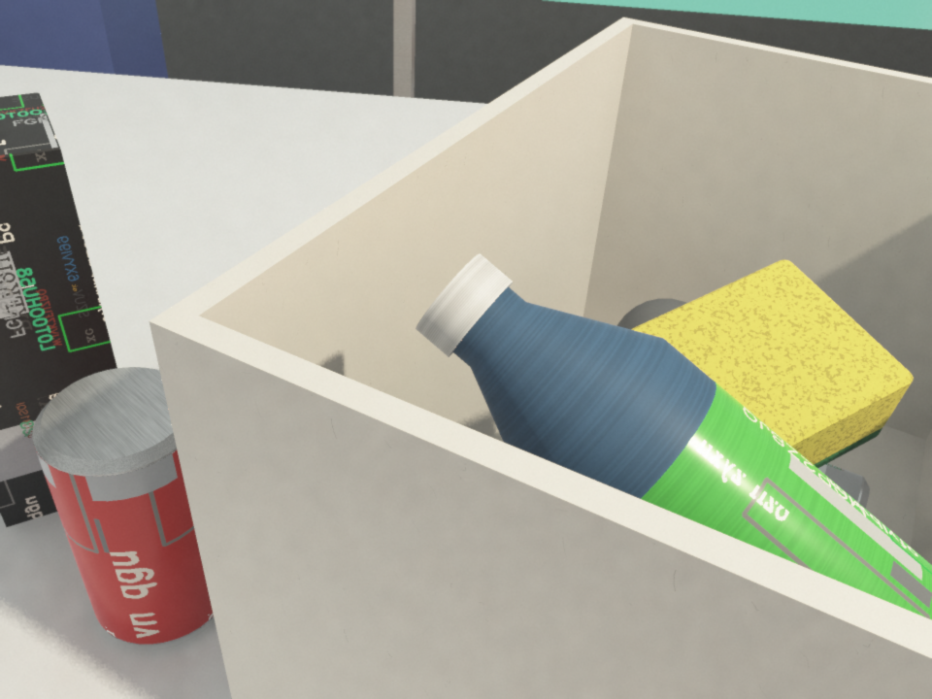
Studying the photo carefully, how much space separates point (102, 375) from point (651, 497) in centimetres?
25.4

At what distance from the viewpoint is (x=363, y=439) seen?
20.9 cm

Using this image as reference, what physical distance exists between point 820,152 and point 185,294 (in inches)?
17.71

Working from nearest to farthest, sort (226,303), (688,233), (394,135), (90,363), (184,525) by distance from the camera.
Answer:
(226,303) < (184,525) < (90,363) < (688,233) < (394,135)

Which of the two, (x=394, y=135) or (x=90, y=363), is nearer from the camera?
(x=90, y=363)

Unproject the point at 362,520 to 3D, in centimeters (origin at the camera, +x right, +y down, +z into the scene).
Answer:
(-2.9, 4.7, 22.9)

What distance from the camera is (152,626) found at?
1.247ft

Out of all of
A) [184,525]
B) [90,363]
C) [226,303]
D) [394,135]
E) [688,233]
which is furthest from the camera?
[394,135]

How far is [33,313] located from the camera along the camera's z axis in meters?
0.384

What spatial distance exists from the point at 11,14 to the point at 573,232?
2231mm

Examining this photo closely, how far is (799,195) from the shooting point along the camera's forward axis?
494mm

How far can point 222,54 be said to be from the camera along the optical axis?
349.7 cm

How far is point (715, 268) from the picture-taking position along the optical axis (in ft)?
1.789

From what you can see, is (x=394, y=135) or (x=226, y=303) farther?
(x=394, y=135)

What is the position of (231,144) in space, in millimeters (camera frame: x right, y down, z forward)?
(-241, -211, 848)

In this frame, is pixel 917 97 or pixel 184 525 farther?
pixel 917 97

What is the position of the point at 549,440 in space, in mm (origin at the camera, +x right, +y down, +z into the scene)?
(23, 25, 225)

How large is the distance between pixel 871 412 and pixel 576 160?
9.33 inches

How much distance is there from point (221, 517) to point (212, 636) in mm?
160

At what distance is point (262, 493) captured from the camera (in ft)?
0.812

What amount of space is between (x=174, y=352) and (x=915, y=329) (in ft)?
1.465

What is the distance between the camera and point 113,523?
336 mm

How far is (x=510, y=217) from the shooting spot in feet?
1.376
